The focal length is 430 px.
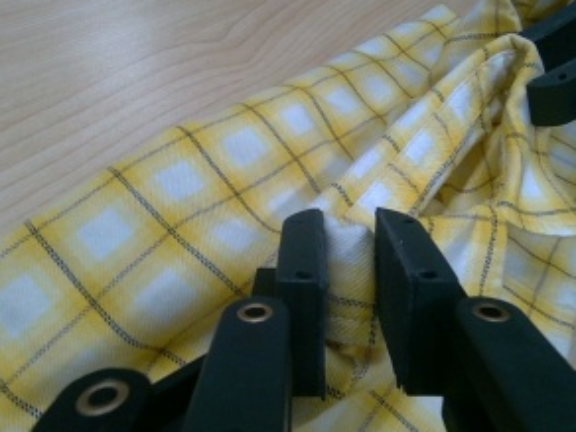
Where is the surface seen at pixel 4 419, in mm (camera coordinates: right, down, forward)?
(-76, 54, 116)

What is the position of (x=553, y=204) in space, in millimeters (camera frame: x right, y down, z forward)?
(97, -4, 152)

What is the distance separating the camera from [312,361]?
3.14 inches

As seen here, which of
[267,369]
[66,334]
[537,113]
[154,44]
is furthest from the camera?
[154,44]

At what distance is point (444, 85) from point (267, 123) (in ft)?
0.238

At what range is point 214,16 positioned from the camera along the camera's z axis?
10.61 inches

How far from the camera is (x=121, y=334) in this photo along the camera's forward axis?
0.133 meters

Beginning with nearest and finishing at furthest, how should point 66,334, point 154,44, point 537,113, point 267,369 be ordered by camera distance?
1. point 267,369
2. point 66,334
3. point 537,113
4. point 154,44

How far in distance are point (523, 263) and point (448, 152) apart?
0.068 metres

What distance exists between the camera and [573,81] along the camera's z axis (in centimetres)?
15.3

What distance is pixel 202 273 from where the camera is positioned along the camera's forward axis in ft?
0.476

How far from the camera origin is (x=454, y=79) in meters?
0.169

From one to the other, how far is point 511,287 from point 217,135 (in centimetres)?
13.5

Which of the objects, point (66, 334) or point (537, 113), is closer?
point (66, 334)

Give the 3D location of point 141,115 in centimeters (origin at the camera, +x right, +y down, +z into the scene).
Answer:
(-7.1, -4.9, 21.0)

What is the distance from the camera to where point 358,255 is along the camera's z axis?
0.105 metres

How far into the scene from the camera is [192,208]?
0.499 feet

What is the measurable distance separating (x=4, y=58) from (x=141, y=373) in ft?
0.732

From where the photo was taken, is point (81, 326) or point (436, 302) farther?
point (81, 326)

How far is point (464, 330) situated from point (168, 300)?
0.325ft

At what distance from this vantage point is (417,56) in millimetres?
250

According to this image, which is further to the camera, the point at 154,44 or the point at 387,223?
the point at 154,44

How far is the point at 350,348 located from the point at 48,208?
0.105m
